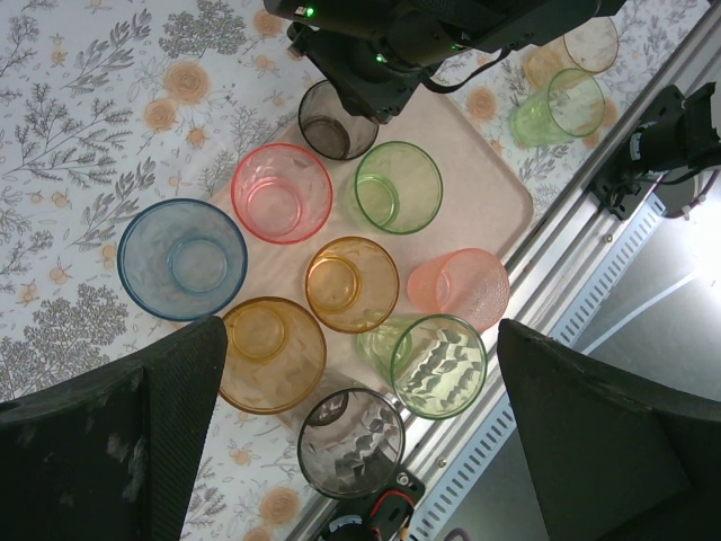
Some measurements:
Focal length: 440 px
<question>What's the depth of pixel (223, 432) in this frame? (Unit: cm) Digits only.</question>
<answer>43.7</answer>
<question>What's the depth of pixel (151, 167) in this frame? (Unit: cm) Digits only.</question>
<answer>42.1</answer>
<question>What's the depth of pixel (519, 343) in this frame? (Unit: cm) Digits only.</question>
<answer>12.8</answer>
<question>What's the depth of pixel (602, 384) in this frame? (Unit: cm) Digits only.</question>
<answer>8.8</answer>
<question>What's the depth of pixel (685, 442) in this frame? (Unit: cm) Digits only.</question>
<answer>6.3</answer>
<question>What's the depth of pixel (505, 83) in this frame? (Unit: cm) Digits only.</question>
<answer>52.7</answer>
